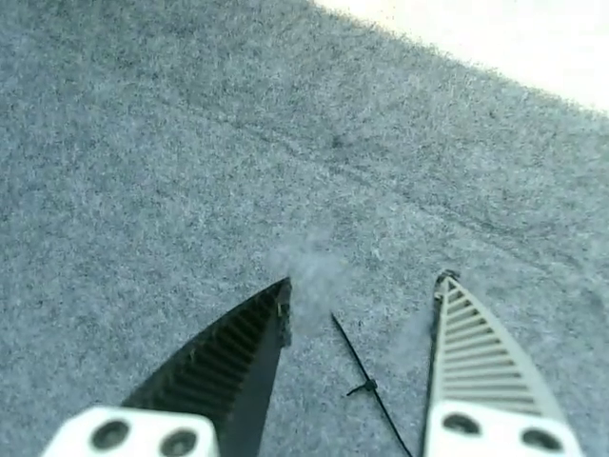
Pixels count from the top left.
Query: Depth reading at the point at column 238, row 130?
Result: roughly 8.7in
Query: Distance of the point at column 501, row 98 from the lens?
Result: roughly 7.5in
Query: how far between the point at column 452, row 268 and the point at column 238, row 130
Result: roughly 4.9in
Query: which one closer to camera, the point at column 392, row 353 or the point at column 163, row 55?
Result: the point at column 392, row 353
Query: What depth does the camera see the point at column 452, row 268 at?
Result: roughly 7.5in
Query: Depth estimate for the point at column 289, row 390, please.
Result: roughly 7.9in
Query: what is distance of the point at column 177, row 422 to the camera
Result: roughly 3.0in
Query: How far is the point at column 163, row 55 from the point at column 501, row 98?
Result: roughly 6.9in
